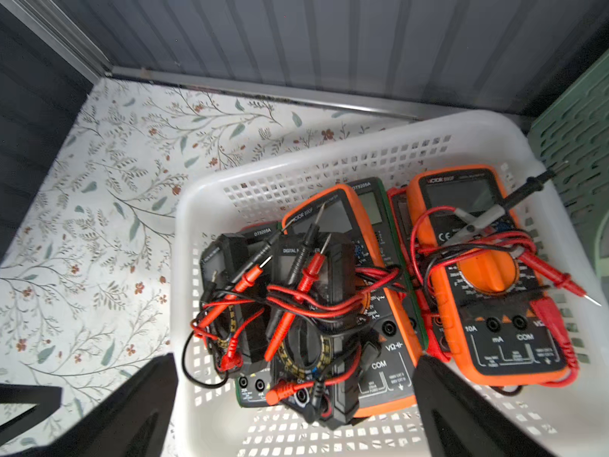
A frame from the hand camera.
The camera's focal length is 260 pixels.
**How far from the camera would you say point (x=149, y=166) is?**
0.439 m

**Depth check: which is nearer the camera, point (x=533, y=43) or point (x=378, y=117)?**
point (x=533, y=43)

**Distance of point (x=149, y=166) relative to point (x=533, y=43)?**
0.552 m

